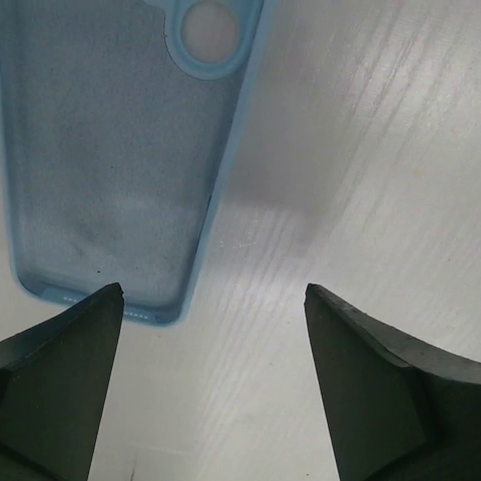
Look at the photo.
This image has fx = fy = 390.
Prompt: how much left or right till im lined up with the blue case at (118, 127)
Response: 3.2 centimetres left

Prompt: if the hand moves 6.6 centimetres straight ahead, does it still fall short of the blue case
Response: No

